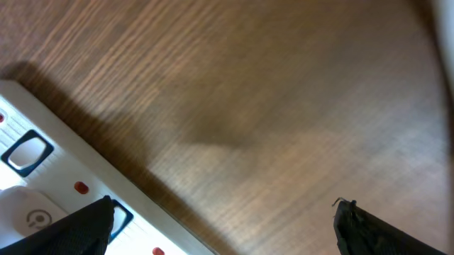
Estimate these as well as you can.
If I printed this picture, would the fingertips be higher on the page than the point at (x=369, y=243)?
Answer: Yes.
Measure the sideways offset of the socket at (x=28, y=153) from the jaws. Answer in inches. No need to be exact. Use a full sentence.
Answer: The left-right offset of the socket at (x=28, y=153) with respect to the end effector is 4 in left.
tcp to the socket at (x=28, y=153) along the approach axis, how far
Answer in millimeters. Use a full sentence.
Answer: In the pointing direction, the distance still to close between the jaws and the socket at (x=28, y=153) is 26 mm.
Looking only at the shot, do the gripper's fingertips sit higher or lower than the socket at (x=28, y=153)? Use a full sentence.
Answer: The gripper's fingertips are lower in the shot.
